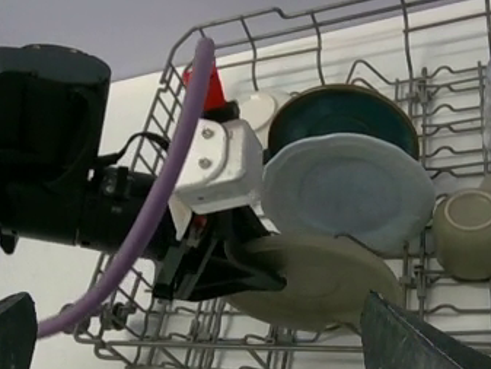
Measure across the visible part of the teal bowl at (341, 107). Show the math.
True size ≈ 12.4 cm
Opposite edges: (273, 121), (411, 122)
Apparent size = √((411 - 273)² + (122 - 121)²) = 138 px
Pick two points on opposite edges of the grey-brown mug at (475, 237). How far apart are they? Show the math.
True size ≈ 7.5 cm
Opposite edges: (469, 188), (480, 279)
Apparent size = √((480 - 469)² + (279 - 188)²) = 92 px
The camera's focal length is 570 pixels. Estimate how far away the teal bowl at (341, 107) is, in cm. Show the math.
Depth = focal length × true size / apparent size = 570 × 12.4 / 138 = 51.2 cm
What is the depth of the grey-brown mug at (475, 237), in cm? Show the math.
Depth = focal length × true size / apparent size = 570 × 7.5 / 92 = 46.5 cm
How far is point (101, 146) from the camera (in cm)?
82.1
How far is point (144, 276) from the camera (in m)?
0.639
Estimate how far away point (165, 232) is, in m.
0.355
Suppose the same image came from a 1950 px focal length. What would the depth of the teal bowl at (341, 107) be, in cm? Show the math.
Depth = focal length × true size / apparent size = 1950 × 12.4 / 138 = 175.2 cm
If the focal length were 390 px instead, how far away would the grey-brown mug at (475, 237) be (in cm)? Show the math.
Depth = focal length × true size / apparent size = 390 × 7.5 / 92 = 31.8 cm
